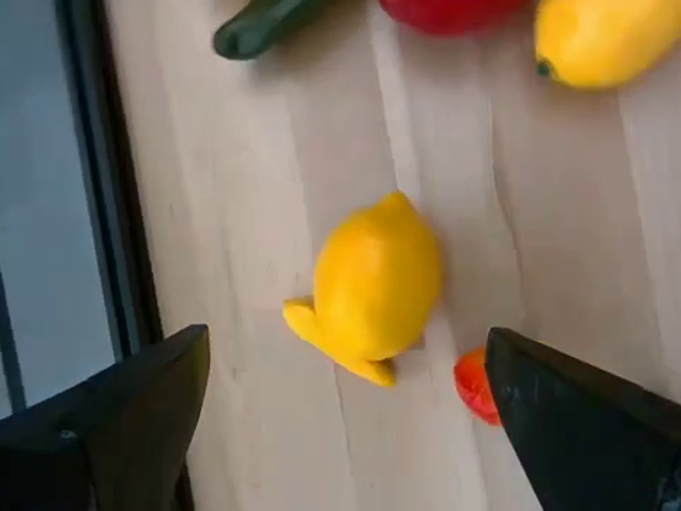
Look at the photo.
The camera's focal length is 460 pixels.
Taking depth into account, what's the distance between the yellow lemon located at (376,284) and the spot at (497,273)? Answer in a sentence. The distance of the yellow lemon located at (376,284) from the spot at (497,273) is about 65 mm.
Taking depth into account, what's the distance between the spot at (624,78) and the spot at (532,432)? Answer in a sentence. The distance of the spot at (624,78) from the spot at (532,432) is about 142 mm.
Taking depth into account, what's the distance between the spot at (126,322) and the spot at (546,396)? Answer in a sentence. The distance of the spot at (126,322) from the spot at (546,396) is about 235 mm.
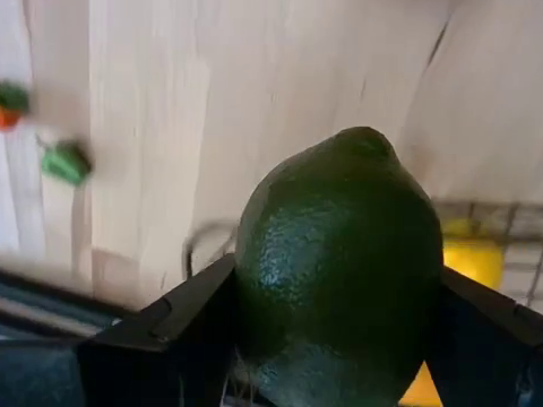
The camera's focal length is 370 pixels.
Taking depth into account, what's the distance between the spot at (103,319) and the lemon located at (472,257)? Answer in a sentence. The distance of the spot at (103,319) from the lemon located at (472,257) is about 323 mm.
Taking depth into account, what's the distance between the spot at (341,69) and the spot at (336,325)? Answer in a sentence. The distance of the spot at (341,69) from the spot at (336,325) is about 210 mm.
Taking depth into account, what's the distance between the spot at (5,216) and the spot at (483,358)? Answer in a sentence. The distance of the spot at (5,216) from the spot at (483,358) is about 406 mm.
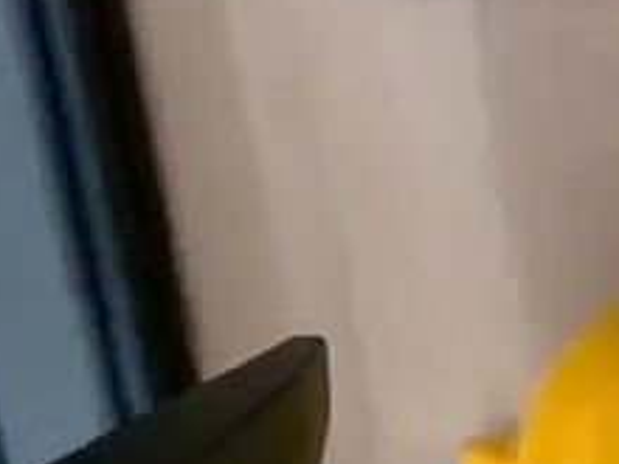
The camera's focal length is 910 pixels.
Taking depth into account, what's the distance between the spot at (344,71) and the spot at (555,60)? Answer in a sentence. The distance of the spot at (344,71) from the spot at (555,60) is about 56 mm.
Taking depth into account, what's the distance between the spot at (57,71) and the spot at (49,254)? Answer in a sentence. The distance of the spot at (57,71) from the spot at (49,254) is about 60 mm.
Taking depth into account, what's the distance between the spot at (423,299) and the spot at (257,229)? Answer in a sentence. The distance of the spot at (423,299) from the spot at (257,229) is about 52 mm.
